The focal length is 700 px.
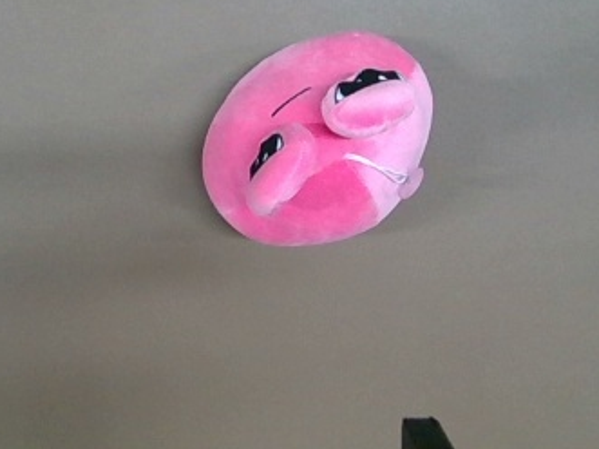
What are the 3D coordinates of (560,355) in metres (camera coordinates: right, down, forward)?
(0.242, 0.121, 0.683)

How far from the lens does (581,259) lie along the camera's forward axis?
0.658 metres

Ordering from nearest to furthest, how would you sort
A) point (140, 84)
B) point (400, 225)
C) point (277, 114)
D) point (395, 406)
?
point (277, 114) → point (140, 84) → point (400, 225) → point (395, 406)

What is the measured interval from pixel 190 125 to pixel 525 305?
34.8 cm

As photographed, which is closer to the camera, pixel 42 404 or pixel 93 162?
pixel 93 162

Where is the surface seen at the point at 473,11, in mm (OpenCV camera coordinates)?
(147, -181, 596)

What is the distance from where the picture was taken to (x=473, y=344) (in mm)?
678

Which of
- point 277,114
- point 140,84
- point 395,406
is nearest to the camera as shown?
point 277,114

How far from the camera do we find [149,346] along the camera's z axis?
67.1cm

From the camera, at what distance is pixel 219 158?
54.0 centimetres

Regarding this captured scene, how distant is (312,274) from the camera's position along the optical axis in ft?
2.152

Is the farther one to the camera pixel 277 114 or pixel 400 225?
pixel 400 225

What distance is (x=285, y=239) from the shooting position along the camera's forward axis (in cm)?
54.4

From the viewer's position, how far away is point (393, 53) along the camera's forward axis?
525 millimetres

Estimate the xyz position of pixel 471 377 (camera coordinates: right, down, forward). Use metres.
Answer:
(0.161, 0.143, 0.687)

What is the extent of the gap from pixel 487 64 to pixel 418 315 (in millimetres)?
236

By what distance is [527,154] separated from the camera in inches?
24.84

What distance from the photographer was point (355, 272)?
0.656 meters

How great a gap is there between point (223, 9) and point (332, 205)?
21.1 cm

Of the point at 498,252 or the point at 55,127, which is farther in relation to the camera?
the point at 498,252

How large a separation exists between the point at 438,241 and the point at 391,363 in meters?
0.126

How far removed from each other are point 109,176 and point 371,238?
0.805ft

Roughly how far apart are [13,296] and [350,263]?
1.050 ft
